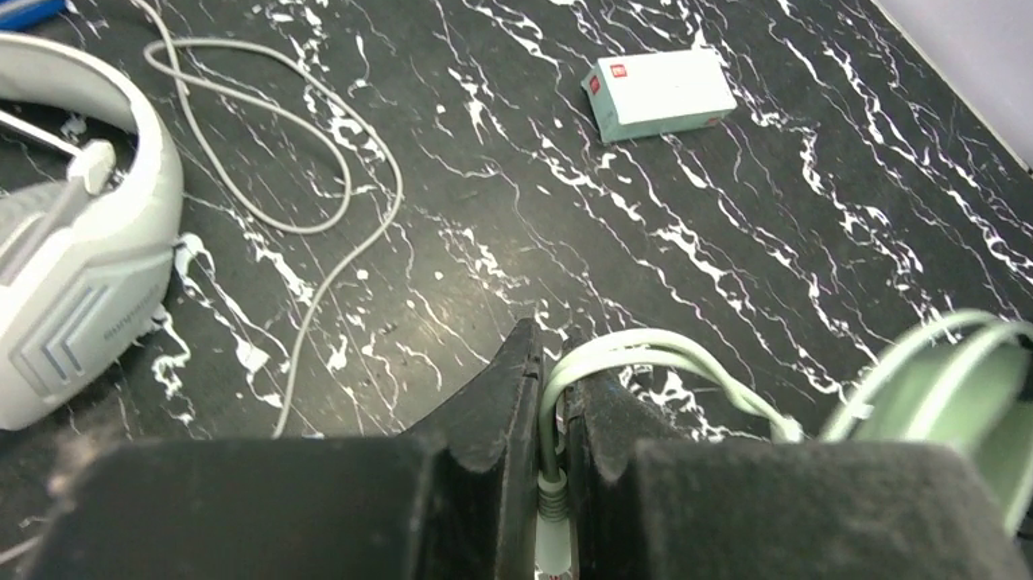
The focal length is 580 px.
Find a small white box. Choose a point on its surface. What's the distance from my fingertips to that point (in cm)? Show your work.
Where the fingertips would meet: pixel (551, 332), depth ~ 14.9 cm
Small white box: pixel (656, 92), depth ~ 45.4 cm
Forward = object depth - fingertip depth = 45.4 - 14.9 = 30.5 cm
Right of the fingertips ~ 7.7 cm
Down from the fingertips ~ -15.1 cm
Total distance = sqrt(forward**2 + right**2 + down**2) = sqrt(30.5**2 + 7.7**2 + (-15.1)**2) = 34.9 cm
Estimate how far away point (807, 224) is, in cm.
51.0
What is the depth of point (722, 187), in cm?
49.1
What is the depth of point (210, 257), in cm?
35.0
